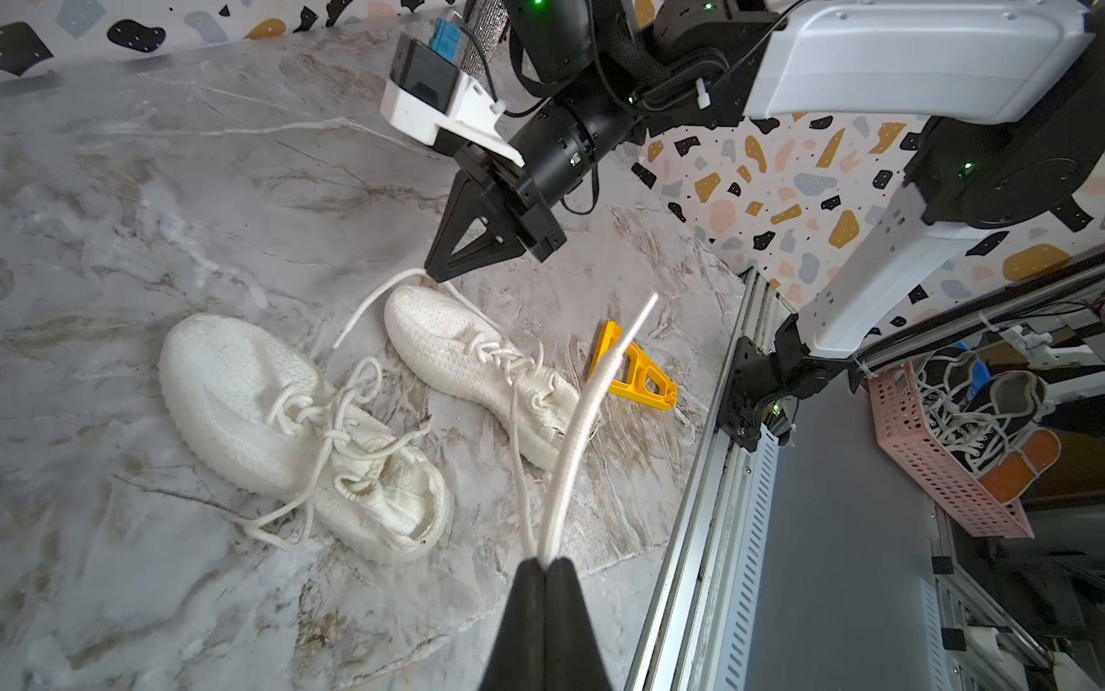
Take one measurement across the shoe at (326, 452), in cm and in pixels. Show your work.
Real size ≈ 20.1 cm
Edges: (167, 406), (446, 487)
Apparent size = √((446 - 167)² + (487 - 406)²) = 291 px
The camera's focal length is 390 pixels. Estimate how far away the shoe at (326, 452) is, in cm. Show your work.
Distance from the camera = focal length · real size / apparent size = 390 · 20.1 / 291 = 26.9 cm
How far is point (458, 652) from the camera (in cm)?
30.4
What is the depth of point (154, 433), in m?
0.273
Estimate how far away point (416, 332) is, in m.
0.358
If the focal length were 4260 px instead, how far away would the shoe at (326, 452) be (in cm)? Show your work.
Distance from the camera = focal length · real size / apparent size = 4260 · 20.1 / 291 = 294.2 cm
